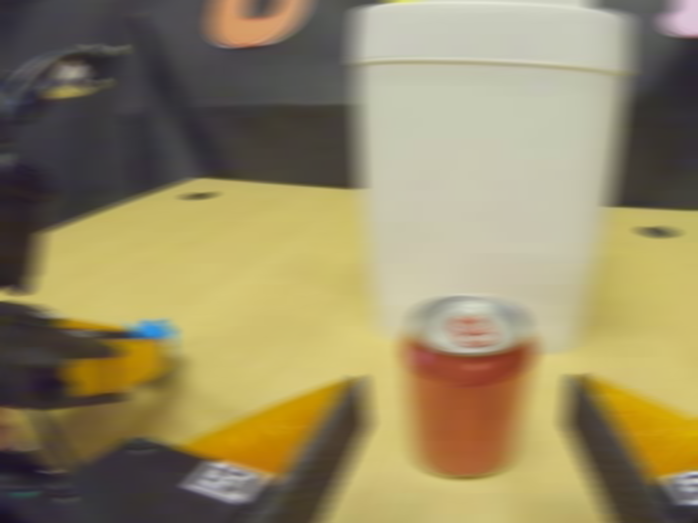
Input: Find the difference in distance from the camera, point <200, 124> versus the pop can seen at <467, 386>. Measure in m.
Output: Roughly 0.761 metres.
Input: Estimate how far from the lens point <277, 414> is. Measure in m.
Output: Roughly 0.131 metres.
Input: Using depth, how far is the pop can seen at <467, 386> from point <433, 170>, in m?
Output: Roughly 0.168 metres.
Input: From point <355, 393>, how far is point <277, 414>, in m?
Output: Roughly 0.032 metres.
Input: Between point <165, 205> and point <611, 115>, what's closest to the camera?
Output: Point <611, 115>.
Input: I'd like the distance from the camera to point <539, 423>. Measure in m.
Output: Roughly 0.236 metres.
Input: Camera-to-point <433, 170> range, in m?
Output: Roughly 0.269 metres.
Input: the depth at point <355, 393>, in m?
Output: Roughly 0.149 metres.
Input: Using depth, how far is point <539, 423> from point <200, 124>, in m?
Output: Roughly 0.978 metres.
